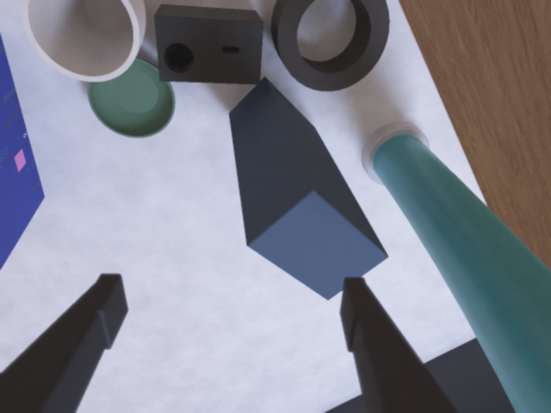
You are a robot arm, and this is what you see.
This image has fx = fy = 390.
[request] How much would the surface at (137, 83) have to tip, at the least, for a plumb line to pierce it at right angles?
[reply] 0°
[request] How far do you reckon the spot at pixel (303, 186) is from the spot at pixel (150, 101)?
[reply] 26.7 centimetres
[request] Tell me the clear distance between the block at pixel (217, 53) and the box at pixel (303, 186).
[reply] 1.8 centimetres
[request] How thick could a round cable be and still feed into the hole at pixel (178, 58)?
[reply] 2.7 centimetres
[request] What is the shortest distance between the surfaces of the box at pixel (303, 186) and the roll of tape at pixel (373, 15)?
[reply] 2.5 centimetres
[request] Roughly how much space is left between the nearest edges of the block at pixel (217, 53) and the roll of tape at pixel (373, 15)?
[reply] 1.7 centimetres
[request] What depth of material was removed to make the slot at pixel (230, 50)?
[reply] 0.9 centimetres
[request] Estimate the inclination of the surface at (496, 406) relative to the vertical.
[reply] 0°
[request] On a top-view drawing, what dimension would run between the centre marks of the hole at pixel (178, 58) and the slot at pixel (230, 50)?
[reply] 4.9 centimetres
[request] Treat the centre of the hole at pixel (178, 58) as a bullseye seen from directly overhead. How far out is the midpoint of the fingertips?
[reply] 3.3 centimetres
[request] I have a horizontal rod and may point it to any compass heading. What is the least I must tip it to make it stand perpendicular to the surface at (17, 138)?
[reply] 0°
